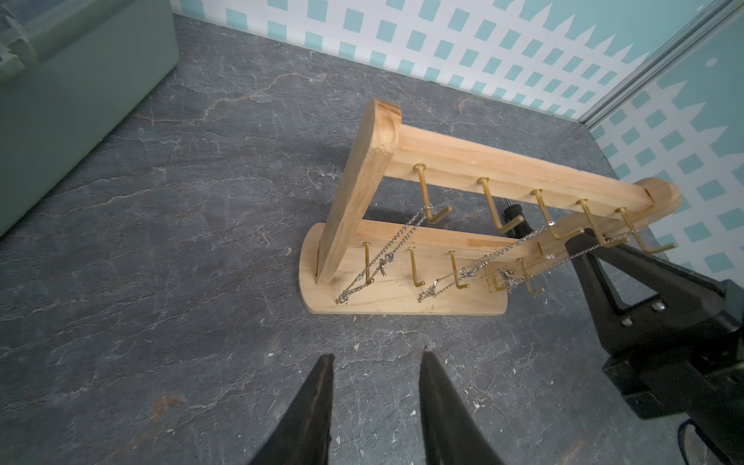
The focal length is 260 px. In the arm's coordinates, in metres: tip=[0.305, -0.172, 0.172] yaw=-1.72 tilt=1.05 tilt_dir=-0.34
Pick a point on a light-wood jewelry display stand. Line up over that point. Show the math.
Light-wood jewelry display stand: at (391, 147)
Going straight down, the gripper lands at: (316, 386)
Error right in the picture ~ -0.001 m
Error up in the picture ~ 0.082 m
Picture right, in the arm's axes = (cos(yaw), sin(yaw)) = (cos(-1.72), sin(-1.72)) = (-0.149, -0.989)
Picture up, in the arm's axes = (-sin(yaw), cos(yaw)) = (0.989, -0.149)
Move = error right * picture right + error up * picture up = -0.001 * (-0.149, -0.989) + 0.082 * (0.989, -0.149) = (0.081, -0.011) m
Goal = tip + move = (0.305, -0.172) + (0.081, -0.011) = (0.386, -0.183) m
Distance to move = sqrt(0.081**2 + (-0.011)**2) = 0.082 m
Lined up before moving (within 0.02 m)? 0.082 >= 0.02, so no
